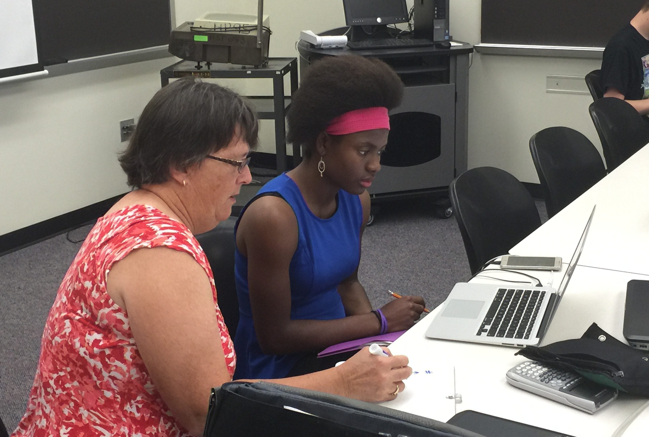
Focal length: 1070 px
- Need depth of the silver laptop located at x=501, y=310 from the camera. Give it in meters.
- 2.13 meters.
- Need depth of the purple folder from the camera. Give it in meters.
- 2.15 meters.
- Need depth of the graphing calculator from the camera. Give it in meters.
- 1.89 meters.
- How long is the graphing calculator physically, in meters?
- 0.19 meters.
